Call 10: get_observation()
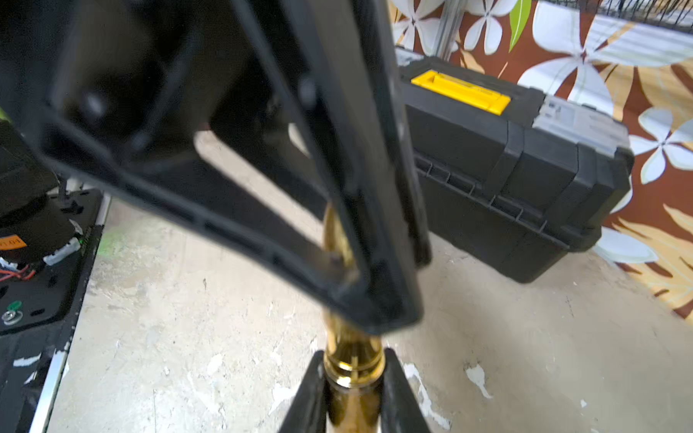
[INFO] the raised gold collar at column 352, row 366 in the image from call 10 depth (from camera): 7.4 centimeters
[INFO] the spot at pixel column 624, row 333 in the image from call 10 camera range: 33.0 centimeters
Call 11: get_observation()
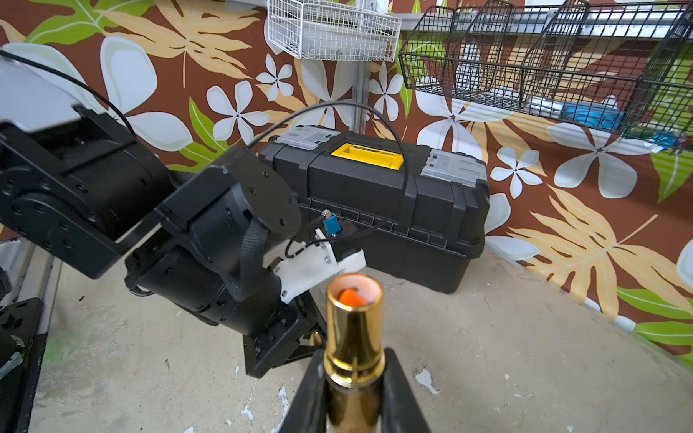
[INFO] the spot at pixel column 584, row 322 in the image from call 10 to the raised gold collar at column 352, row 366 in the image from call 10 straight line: 41.6 centimeters
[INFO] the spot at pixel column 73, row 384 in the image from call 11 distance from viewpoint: 30.5 centimeters
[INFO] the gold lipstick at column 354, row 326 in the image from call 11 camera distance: 6.9 centimeters
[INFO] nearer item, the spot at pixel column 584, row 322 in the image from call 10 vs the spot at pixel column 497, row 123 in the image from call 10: The spot at pixel column 497, row 123 in the image from call 10
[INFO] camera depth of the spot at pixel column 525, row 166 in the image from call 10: 27.8 centimeters
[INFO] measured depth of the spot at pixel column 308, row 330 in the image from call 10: 29.2 centimeters
